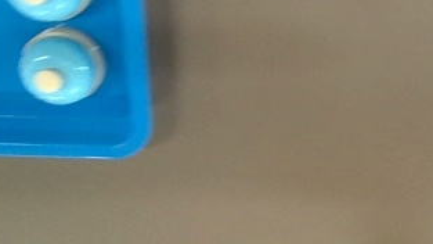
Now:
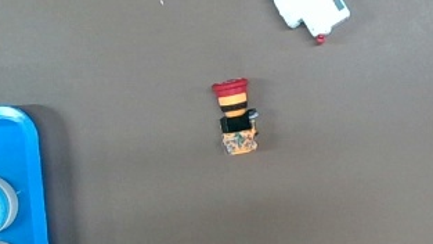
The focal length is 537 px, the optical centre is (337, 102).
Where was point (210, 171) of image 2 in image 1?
out of view
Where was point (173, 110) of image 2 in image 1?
out of view
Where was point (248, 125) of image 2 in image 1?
out of view
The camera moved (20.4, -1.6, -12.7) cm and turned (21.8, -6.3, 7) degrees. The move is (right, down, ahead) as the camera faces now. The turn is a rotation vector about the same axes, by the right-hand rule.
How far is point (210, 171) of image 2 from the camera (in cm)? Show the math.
Same point in image 1: out of view, so can't triangulate
Depth by eye ≈ 58.9 cm
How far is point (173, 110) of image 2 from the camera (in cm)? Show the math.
Same point in image 1: out of view, so can't triangulate
Depth by eye ≈ 58.5 cm
